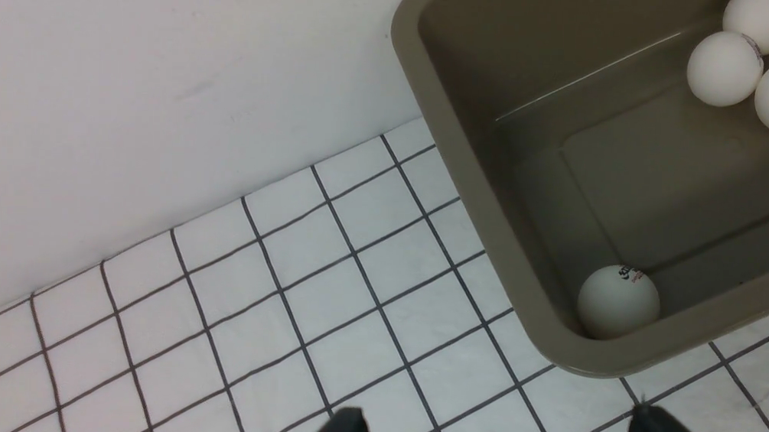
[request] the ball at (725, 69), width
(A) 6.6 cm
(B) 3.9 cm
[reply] (B) 3.9 cm
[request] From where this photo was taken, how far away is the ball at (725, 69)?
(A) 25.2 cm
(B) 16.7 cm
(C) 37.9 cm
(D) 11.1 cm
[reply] (C) 37.9 cm
